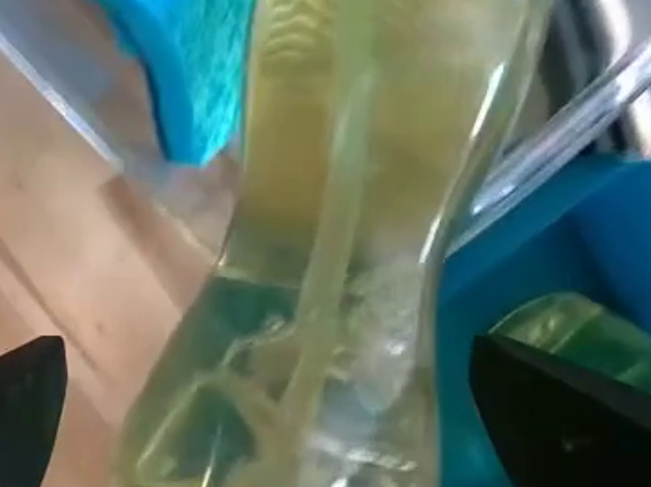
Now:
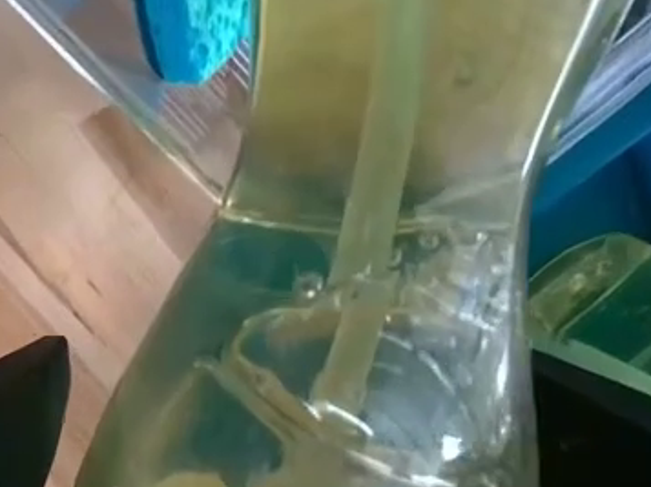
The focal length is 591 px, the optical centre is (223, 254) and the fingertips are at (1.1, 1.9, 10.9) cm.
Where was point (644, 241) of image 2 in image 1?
[591, 300]
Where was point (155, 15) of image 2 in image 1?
[167, 112]
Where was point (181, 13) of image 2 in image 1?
[187, 112]
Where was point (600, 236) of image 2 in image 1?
[553, 297]
